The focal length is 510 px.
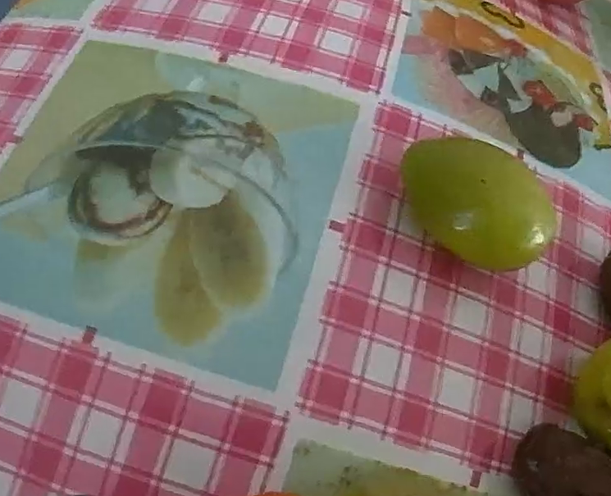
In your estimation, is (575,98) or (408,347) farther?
(575,98)

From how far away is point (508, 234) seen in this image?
145 millimetres

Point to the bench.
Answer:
(102, 432)

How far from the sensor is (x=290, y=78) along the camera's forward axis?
0.623 ft

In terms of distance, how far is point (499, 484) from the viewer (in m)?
0.14

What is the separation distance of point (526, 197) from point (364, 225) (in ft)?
0.18

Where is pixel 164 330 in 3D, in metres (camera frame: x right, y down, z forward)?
(-0.040, 0.023, 0.138)

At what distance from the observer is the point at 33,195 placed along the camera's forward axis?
0.15 meters

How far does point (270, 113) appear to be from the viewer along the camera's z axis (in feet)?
0.59

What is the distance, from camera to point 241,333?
142 mm

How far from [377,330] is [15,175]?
13.1cm

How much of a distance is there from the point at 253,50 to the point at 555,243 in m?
0.14

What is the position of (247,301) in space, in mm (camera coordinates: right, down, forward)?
(-17, 16, 147)

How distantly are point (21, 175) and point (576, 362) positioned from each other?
0.21 meters

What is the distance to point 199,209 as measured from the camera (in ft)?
0.52

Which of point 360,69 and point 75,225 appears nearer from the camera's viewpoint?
point 75,225

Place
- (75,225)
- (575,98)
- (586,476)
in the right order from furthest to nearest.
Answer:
(575,98) > (75,225) > (586,476)

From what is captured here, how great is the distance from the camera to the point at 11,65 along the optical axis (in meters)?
0.17
